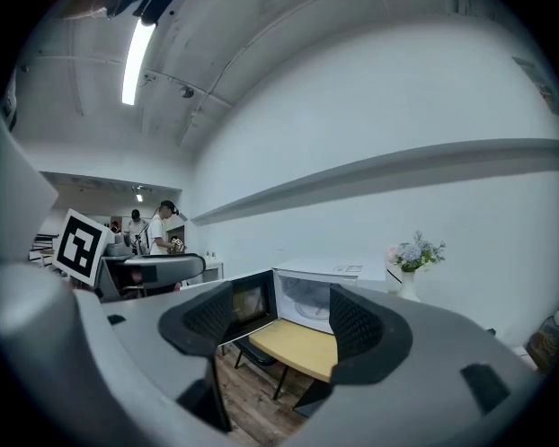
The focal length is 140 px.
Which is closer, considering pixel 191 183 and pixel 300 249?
pixel 300 249

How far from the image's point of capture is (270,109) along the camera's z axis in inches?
44.51

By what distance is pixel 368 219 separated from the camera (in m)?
0.74

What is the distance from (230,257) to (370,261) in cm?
164.4

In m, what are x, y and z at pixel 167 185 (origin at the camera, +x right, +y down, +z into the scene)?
(-2.411, -0.813, 2.387)

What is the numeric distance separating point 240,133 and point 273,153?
2.582 ft

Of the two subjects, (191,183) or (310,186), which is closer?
(310,186)

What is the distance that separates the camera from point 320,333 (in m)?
0.42

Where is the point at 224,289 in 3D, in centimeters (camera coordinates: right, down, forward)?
(-3.5, 4.2, 7.8)

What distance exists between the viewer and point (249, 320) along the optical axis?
18.57 inches

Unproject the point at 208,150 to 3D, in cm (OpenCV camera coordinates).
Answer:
(-129.5, -133.7, 214.6)

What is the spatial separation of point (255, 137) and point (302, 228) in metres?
1.04

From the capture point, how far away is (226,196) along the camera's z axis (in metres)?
1.55

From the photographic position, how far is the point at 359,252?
2.530 ft

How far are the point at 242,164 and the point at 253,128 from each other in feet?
1.39

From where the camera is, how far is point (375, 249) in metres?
0.71

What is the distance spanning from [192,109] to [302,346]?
3.27 m

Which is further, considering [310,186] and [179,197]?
[179,197]

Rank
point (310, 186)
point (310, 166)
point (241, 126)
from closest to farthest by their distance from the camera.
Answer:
point (310, 166), point (310, 186), point (241, 126)

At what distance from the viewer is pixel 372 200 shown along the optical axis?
0.73m

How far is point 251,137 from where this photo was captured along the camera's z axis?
1305mm

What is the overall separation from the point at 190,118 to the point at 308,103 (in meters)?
2.25

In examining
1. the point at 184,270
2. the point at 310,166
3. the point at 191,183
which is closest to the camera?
the point at 184,270
